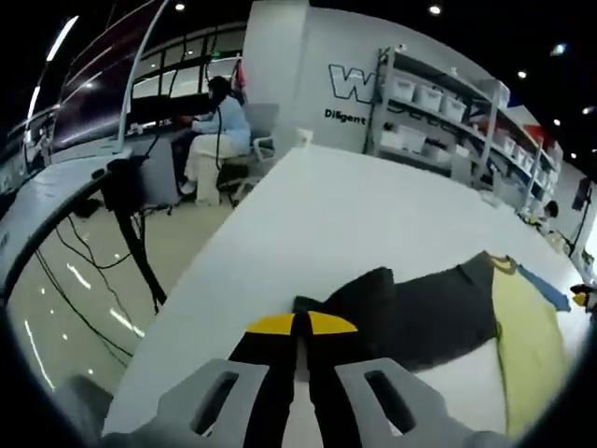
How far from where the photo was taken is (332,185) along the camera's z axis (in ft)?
1.546

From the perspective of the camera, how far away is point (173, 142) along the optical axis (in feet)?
4.501

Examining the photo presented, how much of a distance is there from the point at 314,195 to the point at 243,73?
2353 mm

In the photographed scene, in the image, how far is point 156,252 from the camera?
1.185m

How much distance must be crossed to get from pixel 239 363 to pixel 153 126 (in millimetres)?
2655

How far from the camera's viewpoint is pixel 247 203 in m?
0.350

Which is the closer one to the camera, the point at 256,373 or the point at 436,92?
the point at 256,373

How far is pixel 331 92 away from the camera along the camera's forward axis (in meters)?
2.072

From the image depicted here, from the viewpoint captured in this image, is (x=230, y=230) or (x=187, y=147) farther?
(x=187, y=147)

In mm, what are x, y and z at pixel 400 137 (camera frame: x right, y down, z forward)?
(1026, -887, 1743)

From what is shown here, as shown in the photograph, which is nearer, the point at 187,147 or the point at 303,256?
the point at 303,256

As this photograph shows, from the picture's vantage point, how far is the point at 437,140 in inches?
83.77

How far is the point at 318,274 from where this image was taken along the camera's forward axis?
0.734ft

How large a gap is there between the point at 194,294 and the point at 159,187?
6.271 ft

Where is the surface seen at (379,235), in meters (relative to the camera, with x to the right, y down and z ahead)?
(0.127, 0.021, 0.309)

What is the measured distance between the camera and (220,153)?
61.08 inches

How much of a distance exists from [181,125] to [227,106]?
1.802 ft

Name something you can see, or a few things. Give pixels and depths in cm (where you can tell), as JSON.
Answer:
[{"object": "seated person", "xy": [216, 130]}, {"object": "table", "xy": [307, 224], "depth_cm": 31.3}, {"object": "dark grey sleeve", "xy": [409, 313], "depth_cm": 18.0}]
